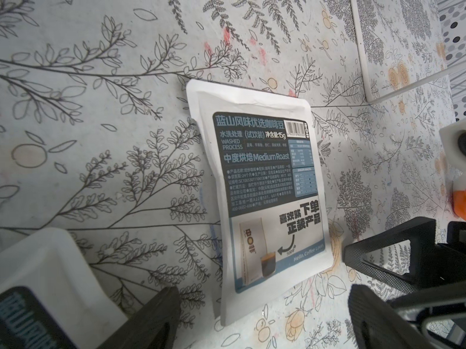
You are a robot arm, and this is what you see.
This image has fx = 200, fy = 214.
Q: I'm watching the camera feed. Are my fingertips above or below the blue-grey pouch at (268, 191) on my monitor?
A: Below.
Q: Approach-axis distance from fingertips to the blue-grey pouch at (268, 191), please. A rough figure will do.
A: About 4 cm.
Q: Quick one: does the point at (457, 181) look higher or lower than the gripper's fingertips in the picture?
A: Higher.
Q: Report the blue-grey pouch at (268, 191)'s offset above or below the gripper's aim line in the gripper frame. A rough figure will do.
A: Up by 3 cm.
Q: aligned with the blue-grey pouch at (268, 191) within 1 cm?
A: Nope.
